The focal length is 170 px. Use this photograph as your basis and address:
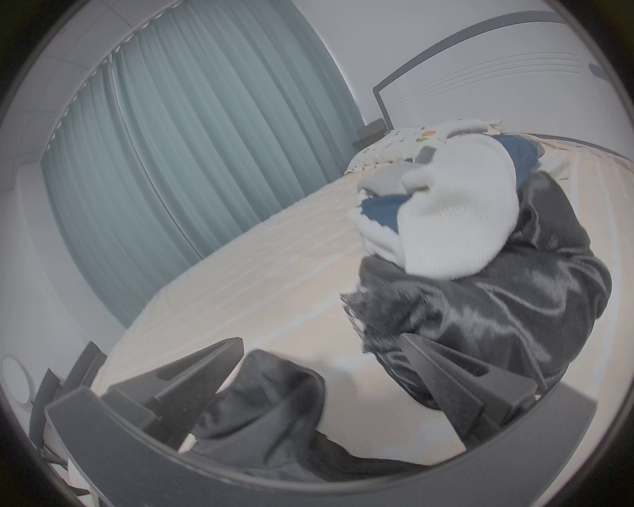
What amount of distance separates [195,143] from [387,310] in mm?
1508

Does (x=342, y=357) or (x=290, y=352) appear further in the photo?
(x=290, y=352)

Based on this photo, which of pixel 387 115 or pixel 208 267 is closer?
pixel 208 267

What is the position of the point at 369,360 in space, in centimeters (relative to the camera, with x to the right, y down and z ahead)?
(4.1, 8.2, 11.6)

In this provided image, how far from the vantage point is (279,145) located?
3.622 feet

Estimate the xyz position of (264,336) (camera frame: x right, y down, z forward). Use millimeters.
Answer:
(-63, 101, 190)

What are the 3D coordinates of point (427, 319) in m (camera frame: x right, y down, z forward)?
(0.060, 0.036, 0.080)

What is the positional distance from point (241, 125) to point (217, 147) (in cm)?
23.4

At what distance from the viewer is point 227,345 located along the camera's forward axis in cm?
7.5

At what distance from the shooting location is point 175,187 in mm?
1025

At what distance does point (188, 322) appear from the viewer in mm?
318

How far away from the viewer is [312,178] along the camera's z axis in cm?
125.1

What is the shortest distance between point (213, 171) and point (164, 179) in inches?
16.49

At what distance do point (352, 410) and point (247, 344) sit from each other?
151mm

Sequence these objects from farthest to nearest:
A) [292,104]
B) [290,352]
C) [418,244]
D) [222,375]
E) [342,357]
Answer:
[292,104] > [290,352] > [342,357] > [418,244] > [222,375]

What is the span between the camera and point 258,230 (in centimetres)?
79.1

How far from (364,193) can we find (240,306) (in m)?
0.29

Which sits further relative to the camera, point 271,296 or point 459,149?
point 271,296

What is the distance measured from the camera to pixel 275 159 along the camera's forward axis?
3.729ft

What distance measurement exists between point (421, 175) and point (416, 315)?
0.406 feet

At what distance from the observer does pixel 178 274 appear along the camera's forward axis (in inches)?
50.04

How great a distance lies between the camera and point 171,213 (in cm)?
108.5

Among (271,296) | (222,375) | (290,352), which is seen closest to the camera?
(222,375)
